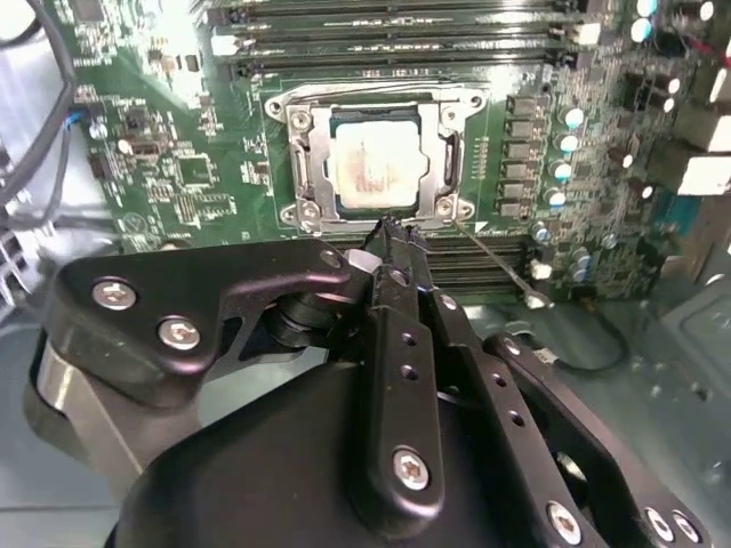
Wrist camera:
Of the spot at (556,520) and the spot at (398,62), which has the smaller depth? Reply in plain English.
Comparing how far the spot at (556,520) and the spot at (398,62) are from the camera, the nearer is the spot at (556,520).
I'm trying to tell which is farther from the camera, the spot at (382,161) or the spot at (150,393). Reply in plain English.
For the spot at (382,161) versus the spot at (150,393), the deeper object is the spot at (382,161).
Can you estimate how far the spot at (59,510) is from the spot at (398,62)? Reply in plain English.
The distance separating the spot at (398,62) and the spot at (59,510) is roughly 259 mm.
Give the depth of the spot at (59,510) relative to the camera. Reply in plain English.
Measured from the camera, the spot at (59,510) is 210 mm away.
